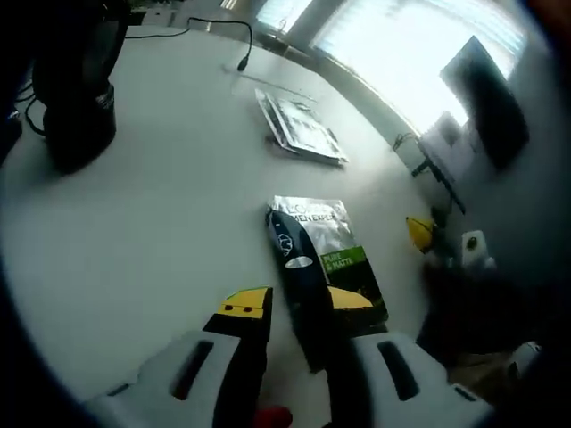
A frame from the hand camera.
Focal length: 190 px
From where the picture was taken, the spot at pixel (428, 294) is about 25.3 cm away.
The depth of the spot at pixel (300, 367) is 10.1 cm.
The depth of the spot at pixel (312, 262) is 15.2 cm.
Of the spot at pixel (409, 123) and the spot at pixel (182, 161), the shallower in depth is the spot at pixel (182, 161).
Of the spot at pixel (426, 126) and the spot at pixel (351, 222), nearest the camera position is the spot at pixel (351, 222).
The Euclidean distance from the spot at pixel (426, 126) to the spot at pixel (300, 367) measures 141.2 cm.
